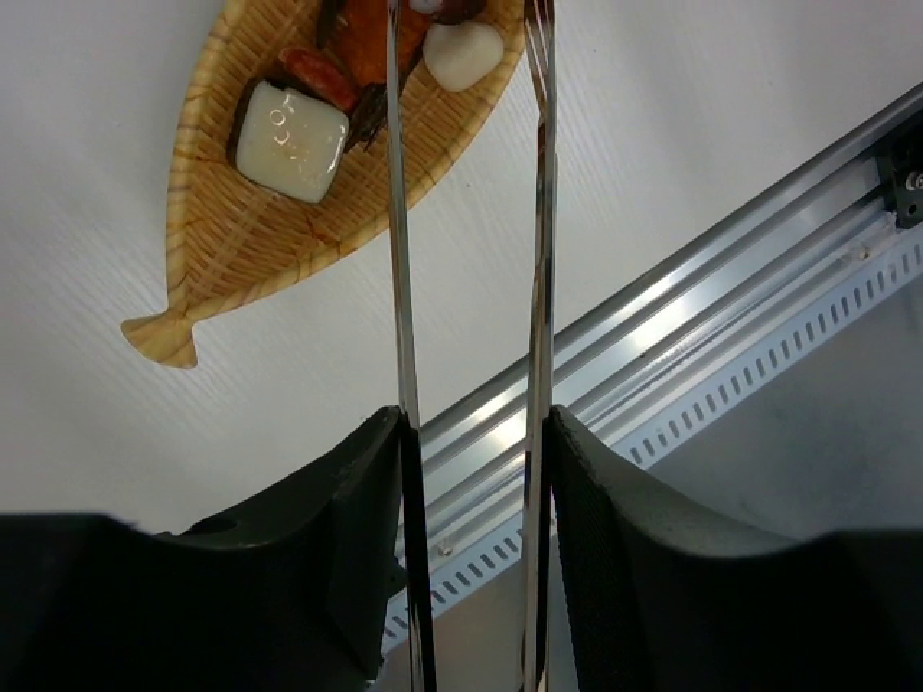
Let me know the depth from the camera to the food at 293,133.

23.1 centimetres

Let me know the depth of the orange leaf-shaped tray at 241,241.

25.4 centimetres

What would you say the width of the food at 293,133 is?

4.1 centimetres

